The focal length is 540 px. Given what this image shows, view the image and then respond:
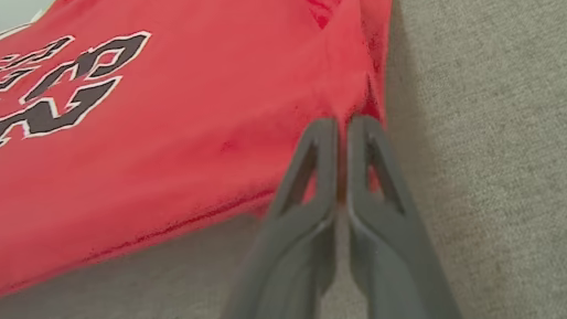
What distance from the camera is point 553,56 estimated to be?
6.57 inches

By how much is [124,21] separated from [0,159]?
11.7 cm

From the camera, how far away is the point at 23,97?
311 millimetres

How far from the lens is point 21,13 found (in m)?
0.655

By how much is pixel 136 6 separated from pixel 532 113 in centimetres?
26.6

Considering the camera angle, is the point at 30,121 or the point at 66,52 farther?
the point at 66,52

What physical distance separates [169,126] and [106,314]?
7.1 cm

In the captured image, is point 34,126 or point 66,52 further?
point 66,52

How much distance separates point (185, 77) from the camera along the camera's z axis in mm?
248

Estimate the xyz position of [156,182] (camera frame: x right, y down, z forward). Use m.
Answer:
(-0.042, 0.007, 0.191)

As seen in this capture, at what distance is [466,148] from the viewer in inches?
6.51

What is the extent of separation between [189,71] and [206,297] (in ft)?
0.355

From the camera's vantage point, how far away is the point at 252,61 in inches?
9.23

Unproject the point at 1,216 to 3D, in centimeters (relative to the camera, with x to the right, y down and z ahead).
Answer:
(-10.3, 2.1, 21.8)

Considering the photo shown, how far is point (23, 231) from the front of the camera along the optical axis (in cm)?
19.9

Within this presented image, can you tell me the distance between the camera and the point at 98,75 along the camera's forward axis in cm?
29.0

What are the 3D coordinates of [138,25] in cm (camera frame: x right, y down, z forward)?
(-8.3, -7.8, 32.2)

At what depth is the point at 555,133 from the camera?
15.2 centimetres

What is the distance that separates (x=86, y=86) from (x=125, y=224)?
12.5 cm

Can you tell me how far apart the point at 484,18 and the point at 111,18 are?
0.243 m
